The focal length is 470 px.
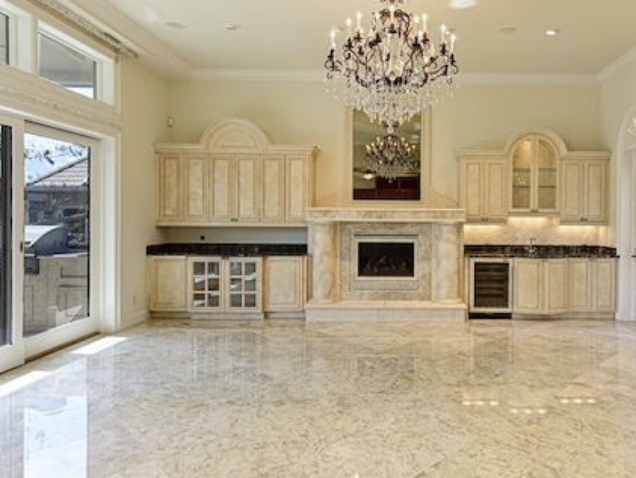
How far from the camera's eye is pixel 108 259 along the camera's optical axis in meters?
6.14

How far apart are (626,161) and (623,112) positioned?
658 millimetres

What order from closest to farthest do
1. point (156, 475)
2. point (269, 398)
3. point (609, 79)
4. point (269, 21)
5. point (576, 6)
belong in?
point (156, 475)
point (269, 398)
point (576, 6)
point (269, 21)
point (609, 79)

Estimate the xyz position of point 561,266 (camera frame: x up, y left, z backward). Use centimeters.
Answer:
(-40, -347, -632)

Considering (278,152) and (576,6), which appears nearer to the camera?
(576,6)

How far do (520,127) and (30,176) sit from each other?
621 centimetres

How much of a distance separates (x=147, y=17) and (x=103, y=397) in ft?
13.0

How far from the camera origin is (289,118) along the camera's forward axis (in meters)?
7.38

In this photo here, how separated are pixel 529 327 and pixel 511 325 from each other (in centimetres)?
24

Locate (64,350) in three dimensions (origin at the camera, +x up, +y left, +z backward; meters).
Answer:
(-1.19, 2.63, -5.39)

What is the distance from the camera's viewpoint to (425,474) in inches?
95.9

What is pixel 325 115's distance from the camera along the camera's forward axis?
23.9 ft

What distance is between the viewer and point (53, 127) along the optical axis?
17.4 feet

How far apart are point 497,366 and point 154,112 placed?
5.74 meters

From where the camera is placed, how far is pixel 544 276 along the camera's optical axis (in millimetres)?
6345

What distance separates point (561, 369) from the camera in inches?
162

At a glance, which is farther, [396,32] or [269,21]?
[269,21]

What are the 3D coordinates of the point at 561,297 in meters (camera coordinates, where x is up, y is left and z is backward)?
(-0.83, -3.47, -6.32)

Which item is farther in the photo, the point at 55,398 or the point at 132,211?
the point at 132,211

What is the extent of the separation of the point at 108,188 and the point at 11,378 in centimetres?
247

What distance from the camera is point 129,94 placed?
21.2 ft

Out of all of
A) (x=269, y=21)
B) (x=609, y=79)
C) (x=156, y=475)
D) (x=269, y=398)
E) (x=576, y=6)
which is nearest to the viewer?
(x=156, y=475)

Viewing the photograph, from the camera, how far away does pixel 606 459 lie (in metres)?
2.45
